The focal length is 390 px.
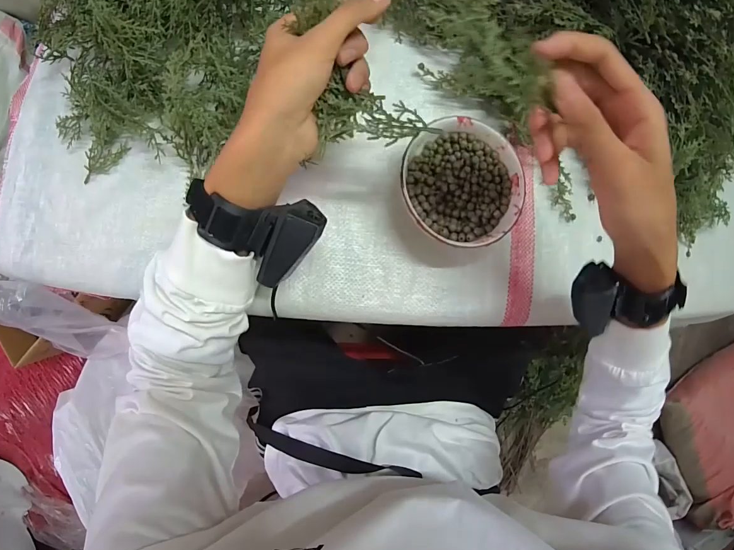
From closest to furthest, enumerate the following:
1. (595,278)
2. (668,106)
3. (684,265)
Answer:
(595,278) < (668,106) < (684,265)

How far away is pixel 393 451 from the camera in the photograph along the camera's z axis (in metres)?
0.451

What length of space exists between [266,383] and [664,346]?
532 millimetres

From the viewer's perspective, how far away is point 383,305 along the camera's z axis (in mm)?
357

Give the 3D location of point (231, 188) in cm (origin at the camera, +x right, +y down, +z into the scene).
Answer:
(-9.1, -5.7, 24.6)

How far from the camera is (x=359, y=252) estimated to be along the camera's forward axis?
35.1 centimetres

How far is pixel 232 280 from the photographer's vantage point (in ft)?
0.910

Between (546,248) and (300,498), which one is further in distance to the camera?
(546,248)

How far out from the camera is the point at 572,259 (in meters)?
0.381

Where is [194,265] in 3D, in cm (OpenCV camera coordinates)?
(-12.6, -0.5, 26.4)

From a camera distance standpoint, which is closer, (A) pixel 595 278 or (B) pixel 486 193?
(A) pixel 595 278

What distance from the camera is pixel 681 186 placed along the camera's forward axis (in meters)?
0.349

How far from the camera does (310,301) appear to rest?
34.9 centimetres

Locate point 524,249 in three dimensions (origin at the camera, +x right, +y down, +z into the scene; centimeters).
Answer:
(16.2, -2.4, 37.3)

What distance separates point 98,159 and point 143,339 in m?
0.195

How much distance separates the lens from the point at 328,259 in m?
0.348

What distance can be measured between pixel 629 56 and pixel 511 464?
1.187 m

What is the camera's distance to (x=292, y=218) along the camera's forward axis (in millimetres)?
261

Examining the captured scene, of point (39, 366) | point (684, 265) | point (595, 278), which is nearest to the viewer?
point (595, 278)

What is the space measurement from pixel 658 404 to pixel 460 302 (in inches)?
9.68

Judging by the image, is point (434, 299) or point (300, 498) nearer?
point (300, 498)

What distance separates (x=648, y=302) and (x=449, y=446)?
0.321 m

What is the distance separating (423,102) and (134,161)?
302 millimetres
